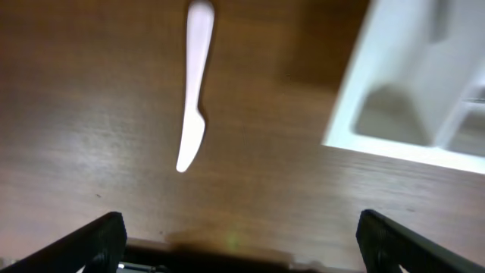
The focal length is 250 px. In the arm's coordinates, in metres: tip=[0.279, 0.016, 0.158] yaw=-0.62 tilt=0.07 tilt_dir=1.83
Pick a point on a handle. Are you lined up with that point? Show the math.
Handle: at (199, 29)
Going straight down, the gripper lands at: (252, 105)
Offset right in the image ~ -0.048 m
Offset up in the image ~ 0.070 m
Image right, in the arm's axes = (cos(yaw), sin(yaw)) = (cos(-0.62), sin(-0.62)) = (0.814, -0.581)
Image up, in the arm's axes = (-sin(yaw), cos(yaw)) = (0.581, 0.814)
Move = offset right * image right + offset up * image up = -0.048 * (0.814, -0.581) + 0.070 * (0.581, 0.814) = (0.002, 0.085) m
New position = tip + move = (0.279, 0.016) + (0.002, 0.085) = (0.281, 0.101) m
Length of the move = sqrt(0.002**2 + 0.085**2) = 0.085 m
Lined up (within 0.02 m)? 0.085 >= 0.02, so no
